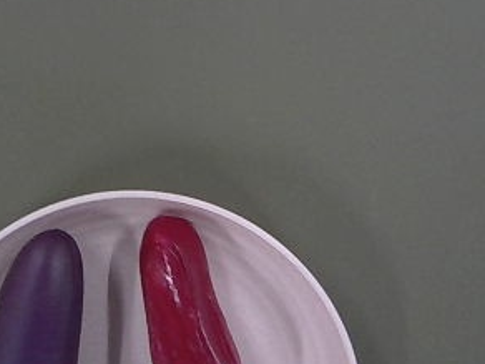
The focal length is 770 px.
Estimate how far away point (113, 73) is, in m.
0.360
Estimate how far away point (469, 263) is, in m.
0.359
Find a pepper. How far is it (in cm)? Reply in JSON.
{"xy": [191, 346], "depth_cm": 32.6}
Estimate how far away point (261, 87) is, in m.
0.359
